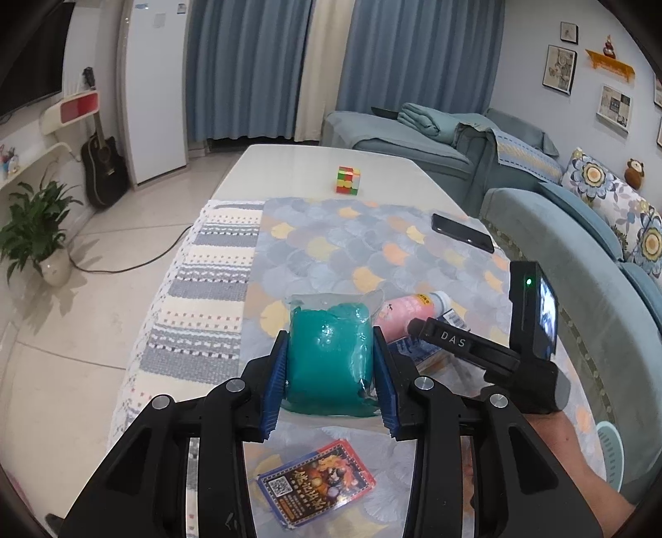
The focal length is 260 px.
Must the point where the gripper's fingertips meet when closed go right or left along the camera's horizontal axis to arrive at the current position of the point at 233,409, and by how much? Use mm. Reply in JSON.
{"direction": "left", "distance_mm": 30}

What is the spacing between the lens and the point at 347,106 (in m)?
1.76

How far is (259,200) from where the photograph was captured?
0.54m

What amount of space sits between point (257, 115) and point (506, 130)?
2048 millimetres

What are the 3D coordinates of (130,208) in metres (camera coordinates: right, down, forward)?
(-1.236, -0.405, 1.180)

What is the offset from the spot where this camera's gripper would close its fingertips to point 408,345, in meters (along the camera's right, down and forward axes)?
(0.076, 0.035, 0.105)

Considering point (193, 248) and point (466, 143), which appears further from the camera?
point (466, 143)

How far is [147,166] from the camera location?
1324 millimetres

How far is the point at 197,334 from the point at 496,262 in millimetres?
573

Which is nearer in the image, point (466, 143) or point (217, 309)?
point (217, 309)

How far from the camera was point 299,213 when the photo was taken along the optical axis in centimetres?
50.4

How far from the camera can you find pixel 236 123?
5.554ft

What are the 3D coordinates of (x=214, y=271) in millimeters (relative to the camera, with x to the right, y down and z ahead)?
(-178, -4, 361)

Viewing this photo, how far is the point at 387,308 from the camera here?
28.4 cm

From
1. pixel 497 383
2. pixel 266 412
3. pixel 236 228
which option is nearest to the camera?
pixel 266 412

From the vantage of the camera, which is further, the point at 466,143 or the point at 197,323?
the point at 466,143

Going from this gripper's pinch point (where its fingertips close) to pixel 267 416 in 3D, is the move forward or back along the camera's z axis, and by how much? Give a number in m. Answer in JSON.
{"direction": "back", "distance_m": 0.060}

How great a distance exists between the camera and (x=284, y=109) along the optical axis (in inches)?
66.69

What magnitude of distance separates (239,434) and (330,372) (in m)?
0.04

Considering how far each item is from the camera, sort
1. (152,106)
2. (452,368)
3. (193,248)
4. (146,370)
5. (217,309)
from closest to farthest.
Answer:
(146,370) < (452,368) < (217,309) < (193,248) < (152,106)

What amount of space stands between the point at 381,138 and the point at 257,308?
1074 mm

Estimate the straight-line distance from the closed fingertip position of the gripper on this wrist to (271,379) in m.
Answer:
0.05

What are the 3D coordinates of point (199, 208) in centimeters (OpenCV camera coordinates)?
(-71.4, -35.6, 122.7)

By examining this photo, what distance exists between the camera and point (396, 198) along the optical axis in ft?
2.11

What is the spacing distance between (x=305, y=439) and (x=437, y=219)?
52.7cm

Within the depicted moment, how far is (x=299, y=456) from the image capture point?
0.629ft

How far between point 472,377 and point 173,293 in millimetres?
426
